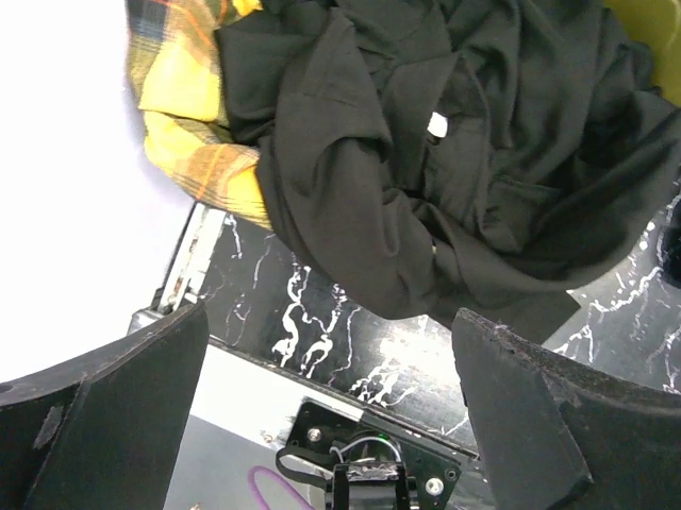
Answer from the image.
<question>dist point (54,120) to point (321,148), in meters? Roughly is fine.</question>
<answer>About 0.17 meters apart.</answer>
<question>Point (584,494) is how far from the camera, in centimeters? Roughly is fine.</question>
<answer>The camera is 7 centimeters from point (584,494).</answer>
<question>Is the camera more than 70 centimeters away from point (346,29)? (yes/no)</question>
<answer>No</answer>
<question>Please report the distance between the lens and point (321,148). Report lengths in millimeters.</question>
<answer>Looks like 266 millimeters.</answer>
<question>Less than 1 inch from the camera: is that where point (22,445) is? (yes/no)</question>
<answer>No</answer>
